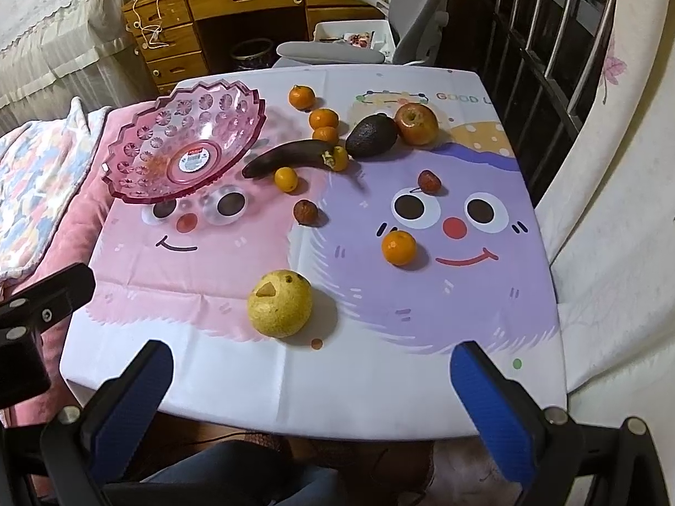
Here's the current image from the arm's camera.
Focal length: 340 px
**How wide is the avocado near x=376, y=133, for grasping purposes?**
Just about 5.5 cm.

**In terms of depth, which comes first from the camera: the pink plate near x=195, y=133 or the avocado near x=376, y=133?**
the avocado

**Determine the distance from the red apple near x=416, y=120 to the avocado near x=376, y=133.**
Just about 6.5 cm.

